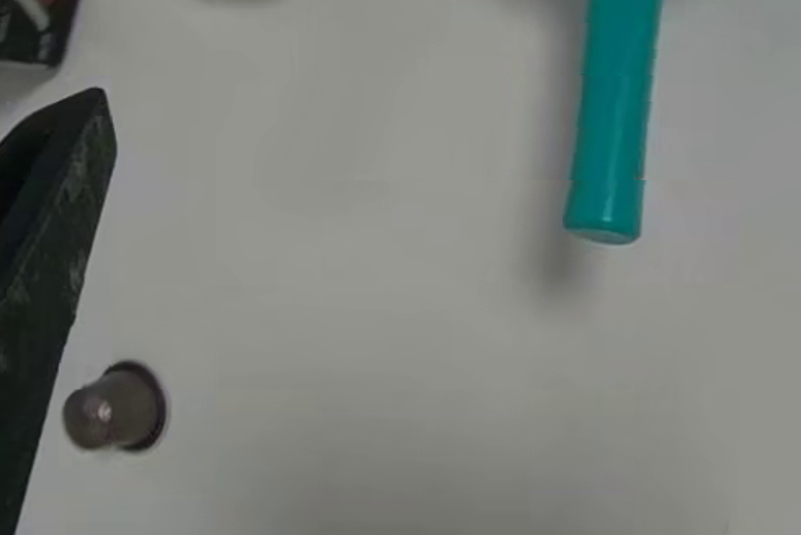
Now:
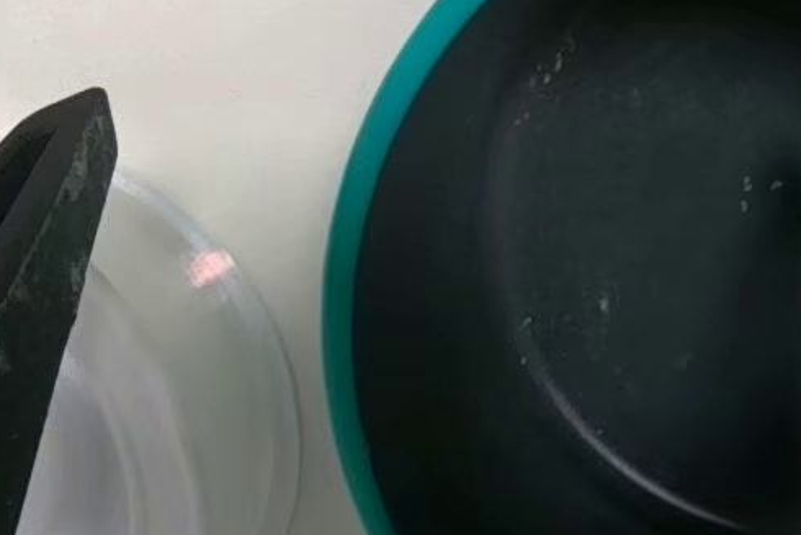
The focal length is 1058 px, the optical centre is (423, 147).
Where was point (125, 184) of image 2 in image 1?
out of view
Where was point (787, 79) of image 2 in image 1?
out of view
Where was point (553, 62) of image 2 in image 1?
out of view
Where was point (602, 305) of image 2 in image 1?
out of view
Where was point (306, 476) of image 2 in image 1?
out of view
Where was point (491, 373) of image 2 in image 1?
out of view
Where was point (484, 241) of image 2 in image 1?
out of view
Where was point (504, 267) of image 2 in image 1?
out of view
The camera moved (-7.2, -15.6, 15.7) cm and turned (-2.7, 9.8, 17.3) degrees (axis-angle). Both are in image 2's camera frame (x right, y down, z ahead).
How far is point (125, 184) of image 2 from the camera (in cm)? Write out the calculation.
Same point in image 1: out of view, so can't triangulate
Estimated depth ≈ 19.3 cm
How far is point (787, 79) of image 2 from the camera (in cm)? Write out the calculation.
Same point in image 1: out of view, so can't triangulate
Estimated depth ≈ 15.8 cm
